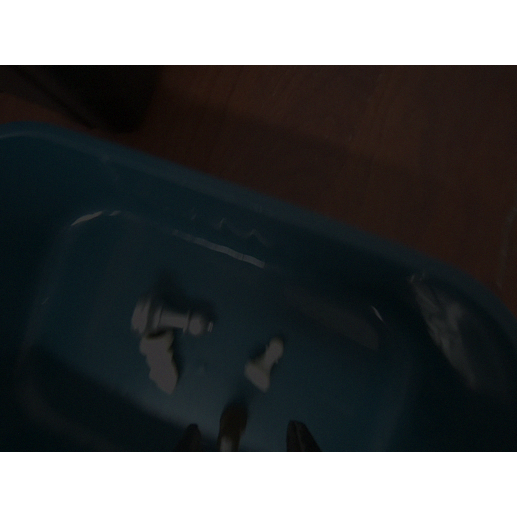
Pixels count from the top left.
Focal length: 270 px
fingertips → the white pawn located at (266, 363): 2.4 in
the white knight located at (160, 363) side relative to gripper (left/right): left
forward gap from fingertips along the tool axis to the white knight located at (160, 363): 2.4 in
